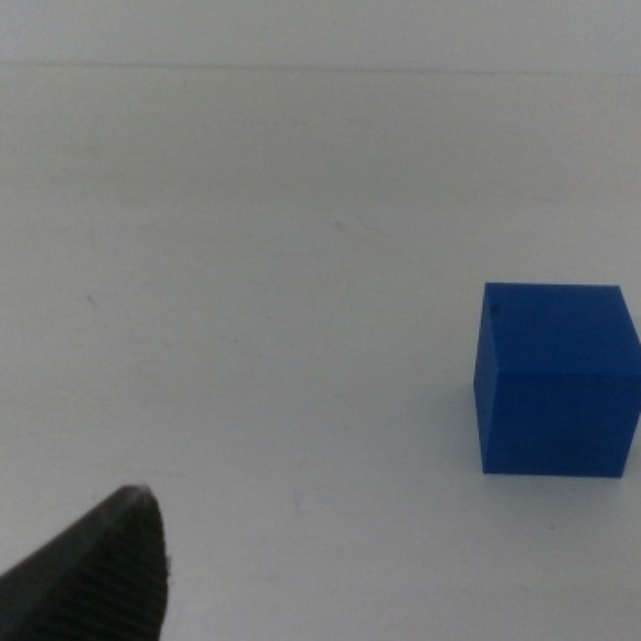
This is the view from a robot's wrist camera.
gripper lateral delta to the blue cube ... 56 mm right
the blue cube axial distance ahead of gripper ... 152 mm
